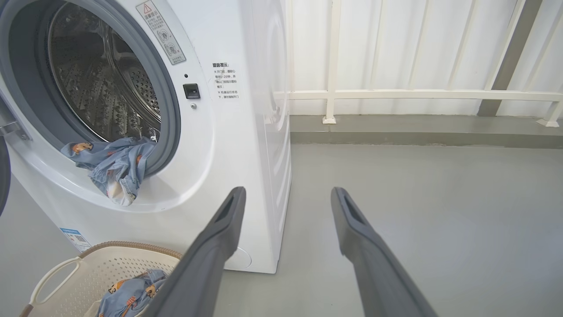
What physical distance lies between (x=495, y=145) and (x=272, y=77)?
1.132m

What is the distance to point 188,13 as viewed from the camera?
243 mm

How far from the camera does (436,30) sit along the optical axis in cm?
89.2

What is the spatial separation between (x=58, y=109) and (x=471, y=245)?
1.026 meters

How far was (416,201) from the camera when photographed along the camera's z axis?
2.300 feet

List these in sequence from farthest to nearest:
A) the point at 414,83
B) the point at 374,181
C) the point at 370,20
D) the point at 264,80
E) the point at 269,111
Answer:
the point at 414,83 > the point at 370,20 > the point at 374,181 > the point at 269,111 > the point at 264,80

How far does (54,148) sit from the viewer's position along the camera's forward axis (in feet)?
1.334

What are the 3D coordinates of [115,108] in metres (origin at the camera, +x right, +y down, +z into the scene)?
(-0.495, -0.147, 0.628)

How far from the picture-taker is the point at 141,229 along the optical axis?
0.476 m

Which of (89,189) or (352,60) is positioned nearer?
(89,189)

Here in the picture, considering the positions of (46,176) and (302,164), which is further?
(302,164)

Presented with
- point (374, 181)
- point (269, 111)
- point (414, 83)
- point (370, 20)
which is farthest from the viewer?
point (414, 83)

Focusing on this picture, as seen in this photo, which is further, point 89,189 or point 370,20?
point 370,20

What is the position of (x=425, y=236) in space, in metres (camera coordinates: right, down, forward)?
(0.400, 0.218, 0.587)

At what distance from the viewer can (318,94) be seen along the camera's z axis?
3.337 ft

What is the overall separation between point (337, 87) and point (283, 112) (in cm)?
61.4

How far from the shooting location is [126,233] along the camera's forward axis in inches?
19.43

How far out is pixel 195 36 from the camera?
0.255m

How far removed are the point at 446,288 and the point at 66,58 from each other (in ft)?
3.239

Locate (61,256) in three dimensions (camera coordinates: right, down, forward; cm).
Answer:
(-66.0, 29.6, 60.7)

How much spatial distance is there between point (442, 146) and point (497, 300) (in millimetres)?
697

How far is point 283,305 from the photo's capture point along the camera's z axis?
46.9 cm

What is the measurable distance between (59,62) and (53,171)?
0.225 meters
